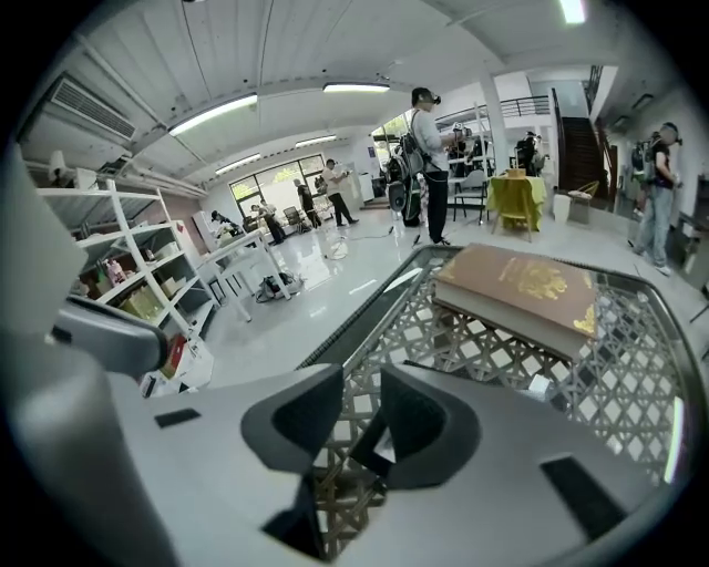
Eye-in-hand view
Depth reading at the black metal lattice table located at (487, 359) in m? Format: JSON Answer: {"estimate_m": 0.16}
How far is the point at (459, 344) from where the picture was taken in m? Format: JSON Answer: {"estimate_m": 0.19}
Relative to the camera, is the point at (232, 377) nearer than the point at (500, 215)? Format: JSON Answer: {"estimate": true}
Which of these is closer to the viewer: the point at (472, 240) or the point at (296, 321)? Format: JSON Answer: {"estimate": "point at (296, 321)"}
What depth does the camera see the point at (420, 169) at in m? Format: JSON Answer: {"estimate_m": 1.38}
